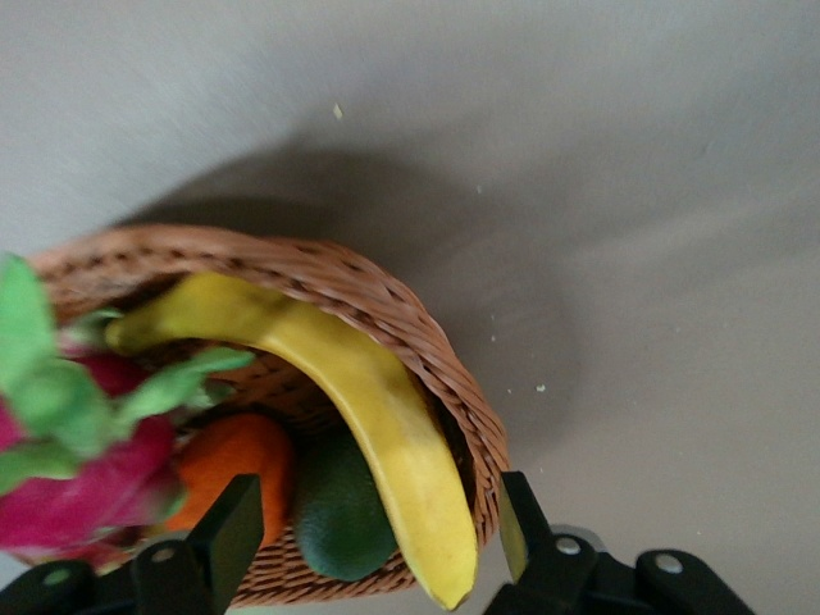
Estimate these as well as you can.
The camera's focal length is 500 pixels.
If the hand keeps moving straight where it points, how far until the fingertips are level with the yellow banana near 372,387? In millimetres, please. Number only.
39
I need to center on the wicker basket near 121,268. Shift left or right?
left
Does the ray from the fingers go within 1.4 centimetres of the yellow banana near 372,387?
No.
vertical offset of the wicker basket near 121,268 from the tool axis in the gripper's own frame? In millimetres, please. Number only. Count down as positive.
-72
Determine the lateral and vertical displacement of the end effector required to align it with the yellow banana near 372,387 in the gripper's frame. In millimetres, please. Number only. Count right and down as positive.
(-5, -24)
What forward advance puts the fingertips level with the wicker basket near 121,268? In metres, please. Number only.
0.029
